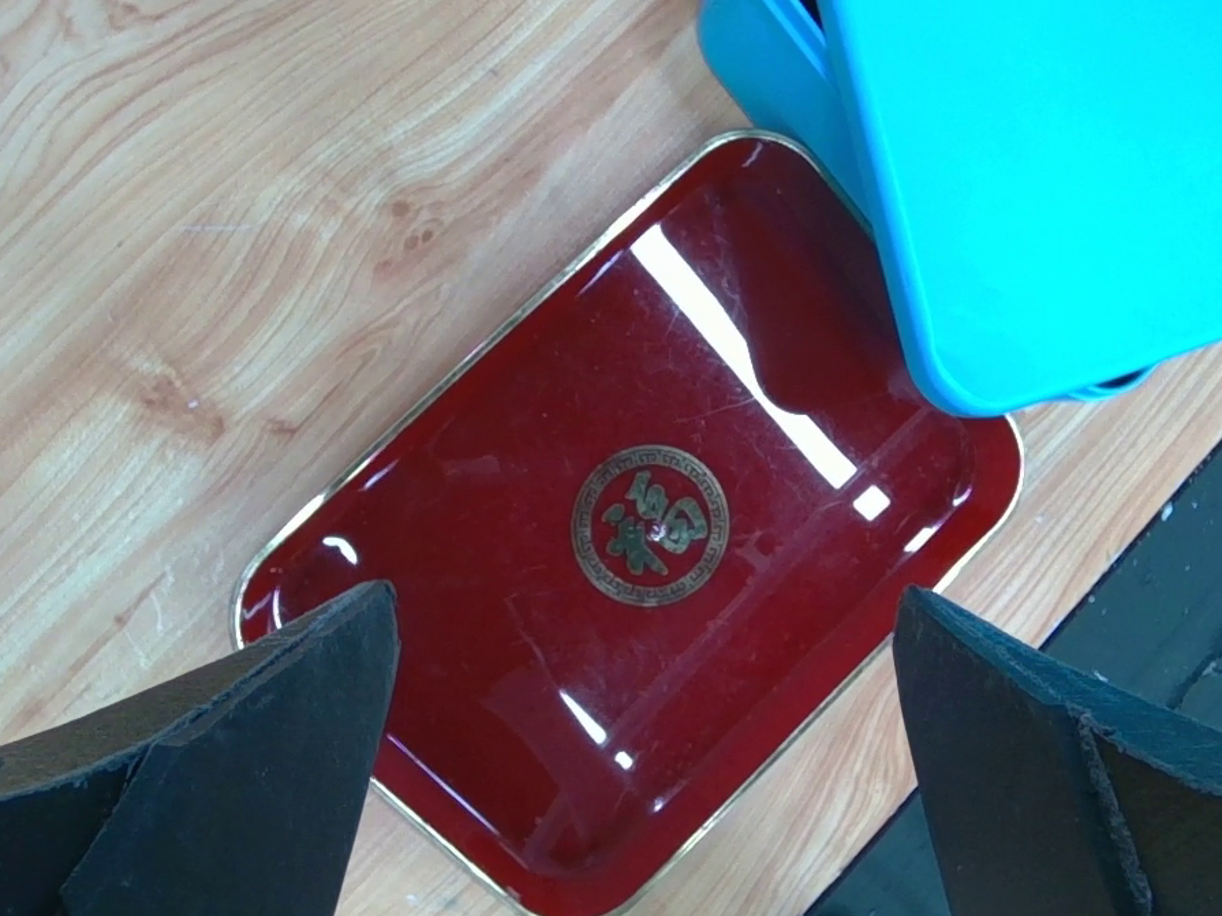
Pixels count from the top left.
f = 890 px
Query: If this image were a map with north pointing down, which of the gold emblem or the blue lid would lie further north?
Result: the gold emblem
Query: With x increasing rightward, is the step dx from the image centre to the blue lid positive?
Result: yes
Query: Suppose the gold emblem slid a tiny bit left within the picture. Would its on-screen distance from the blue lid grow?
Result: yes
